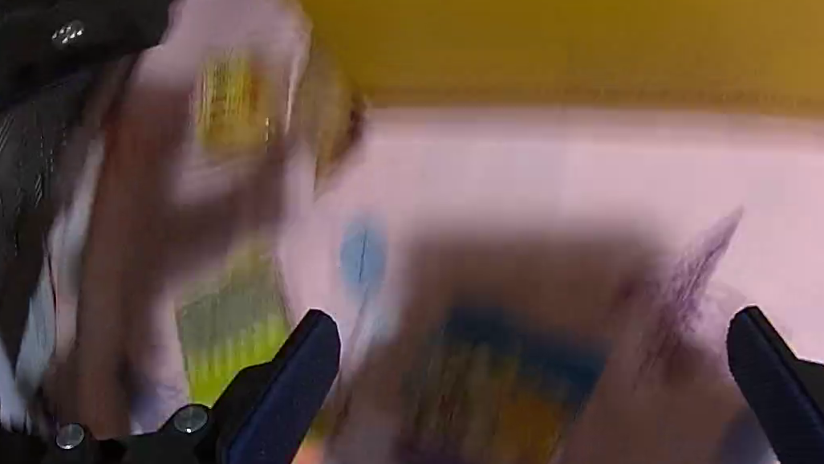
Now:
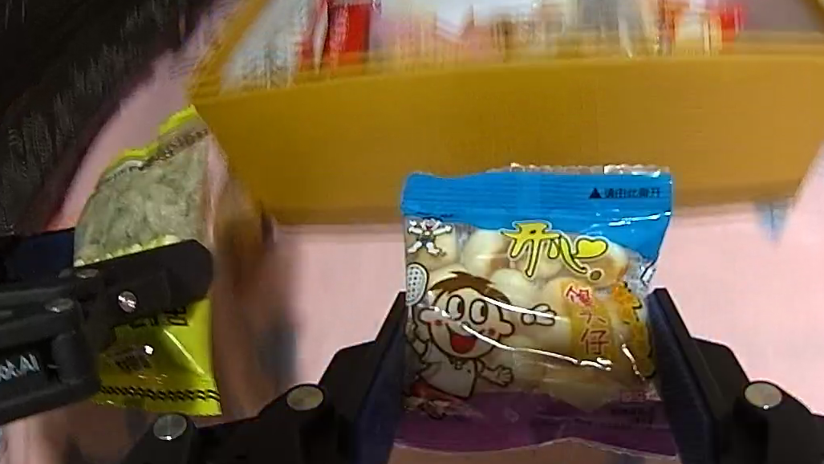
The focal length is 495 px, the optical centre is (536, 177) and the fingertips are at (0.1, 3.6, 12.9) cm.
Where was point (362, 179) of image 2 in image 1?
[470, 61]
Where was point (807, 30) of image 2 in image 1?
out of view
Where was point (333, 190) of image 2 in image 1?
[436, 70]
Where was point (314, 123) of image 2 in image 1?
out of view
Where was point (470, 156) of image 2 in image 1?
[593, 48]
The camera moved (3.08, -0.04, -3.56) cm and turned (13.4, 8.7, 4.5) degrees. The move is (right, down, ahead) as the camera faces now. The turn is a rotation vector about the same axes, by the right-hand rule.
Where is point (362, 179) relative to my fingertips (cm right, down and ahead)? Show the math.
Same point in image 1: (470, 61)
Lens distortion: too large to triangulate
Estimated depth ≈ 24.3 cm
Right of the camera ≈ -9.0 cm
Down from the camera ≈ 0.1 cm
Offset = (right, down, depth) - fingertips = (-9.0, 0.1, 24.3) - (0.1, 3.6, 12.9) = (-9.1, -3.5, 11.4) cm
Would the fingertips close on that exact spot? no
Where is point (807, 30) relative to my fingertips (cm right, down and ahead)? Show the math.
Same point in image 1: out of view, so can't triangulate
Estimated depth ≈ 22.2 cm
Right of the camera ≈ 14.2 cm
Down from the camera ≈ -7.7 cm
Offset = (right, down, depth) - fingertips = (14.2, -7.7, 22.2) - (0.1, 3.6, 12.9) = (14.1, -11.3, 9.3) cm
Would the fingertips close on that exact spot? no
